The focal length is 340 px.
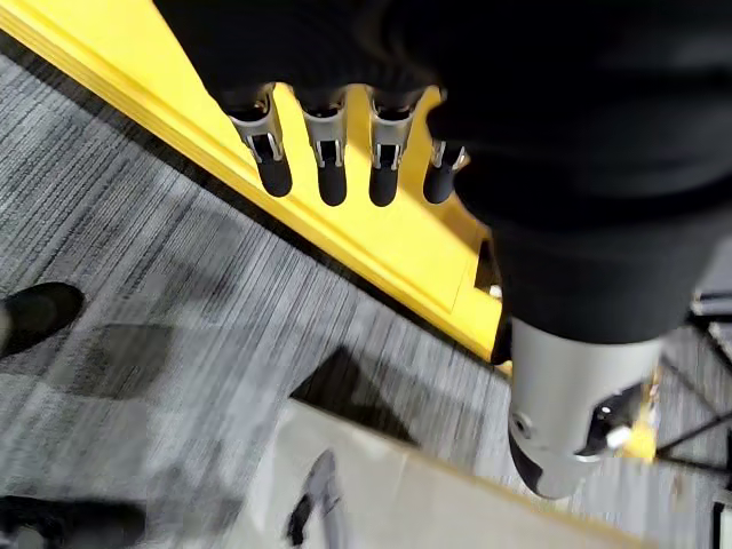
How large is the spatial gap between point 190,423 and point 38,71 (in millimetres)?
538

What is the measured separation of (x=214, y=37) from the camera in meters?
0.06

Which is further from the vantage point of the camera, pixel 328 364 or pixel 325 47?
pixel 328 364

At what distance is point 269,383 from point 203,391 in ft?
0.33

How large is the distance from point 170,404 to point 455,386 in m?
0.56

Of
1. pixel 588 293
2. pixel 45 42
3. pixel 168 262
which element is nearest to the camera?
pixel 588 293

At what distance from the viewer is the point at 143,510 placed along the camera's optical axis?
0.48 metres

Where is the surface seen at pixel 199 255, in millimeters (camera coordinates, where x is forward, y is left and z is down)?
(546, 281, -46)

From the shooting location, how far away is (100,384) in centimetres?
46.6

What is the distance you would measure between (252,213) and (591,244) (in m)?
0.62

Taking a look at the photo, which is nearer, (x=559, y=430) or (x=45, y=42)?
(x=559, y=430)

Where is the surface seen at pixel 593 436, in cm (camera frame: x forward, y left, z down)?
(5.9, -3.7, 2.6)

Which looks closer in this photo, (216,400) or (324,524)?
(324,524)

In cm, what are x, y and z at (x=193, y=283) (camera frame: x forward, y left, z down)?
(53.8, 28.6, -0.3)

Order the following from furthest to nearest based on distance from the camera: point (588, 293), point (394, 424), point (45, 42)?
point (394, 424) → point (45, 42) → point (588, 293)

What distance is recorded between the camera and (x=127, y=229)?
0.50 meters

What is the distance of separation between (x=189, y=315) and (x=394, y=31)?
0.56 m

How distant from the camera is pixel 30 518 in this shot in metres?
0.40

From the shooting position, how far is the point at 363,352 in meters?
0.69

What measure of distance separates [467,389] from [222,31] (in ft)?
2.76

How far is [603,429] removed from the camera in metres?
0.06

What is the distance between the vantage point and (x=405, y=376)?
742 mm

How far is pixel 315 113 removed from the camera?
126 millimetres
